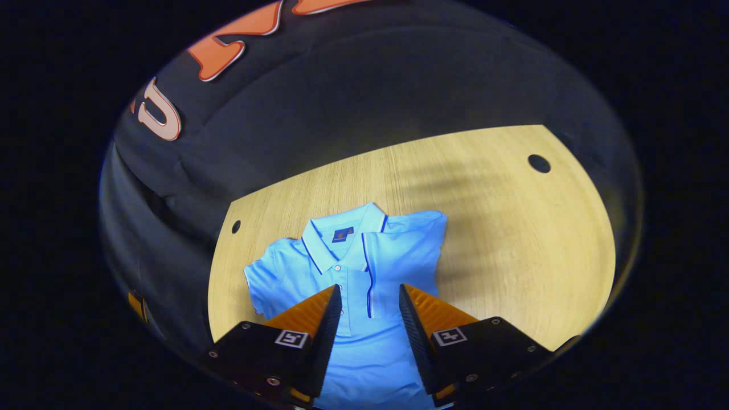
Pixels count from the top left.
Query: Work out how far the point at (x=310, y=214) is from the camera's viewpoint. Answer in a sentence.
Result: The point at (x=310, y=214) appears at a camera distance of 37.5 centimetres.
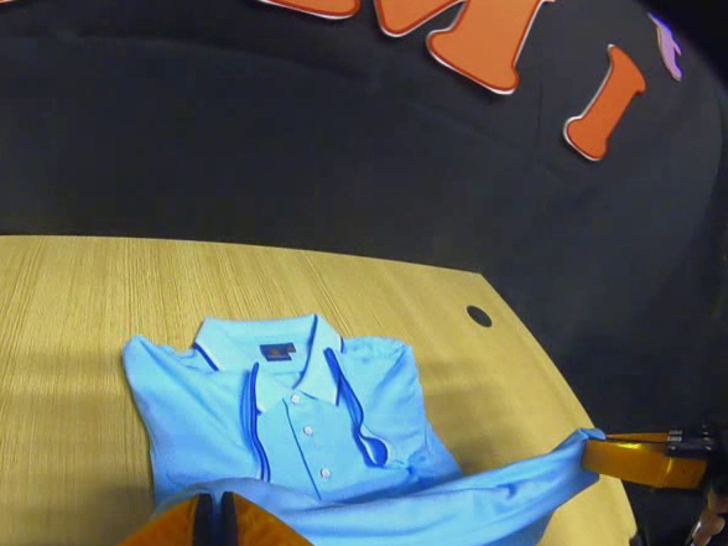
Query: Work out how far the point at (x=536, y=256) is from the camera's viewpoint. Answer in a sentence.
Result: The point at (x=536, y=256) appears at a camera distance of 82.6 centimetres.
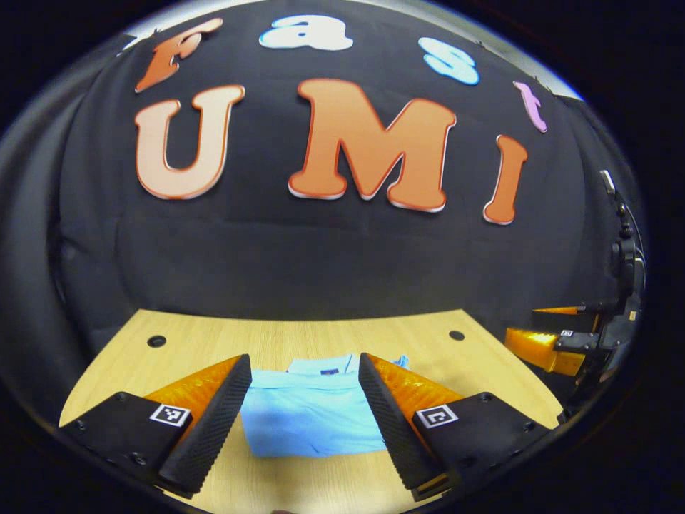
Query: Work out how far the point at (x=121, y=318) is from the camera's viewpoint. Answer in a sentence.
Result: The point at (x=121, y=318) appears at a camera distance of 43.3 centimetres.
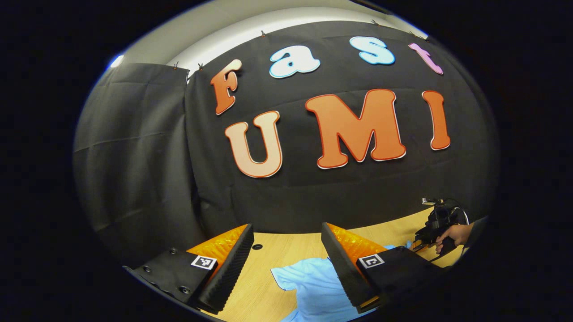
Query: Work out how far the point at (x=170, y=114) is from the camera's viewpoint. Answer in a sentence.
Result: The point at (x=170, y=114) appears at a camera distance of 63.3 centimetres.
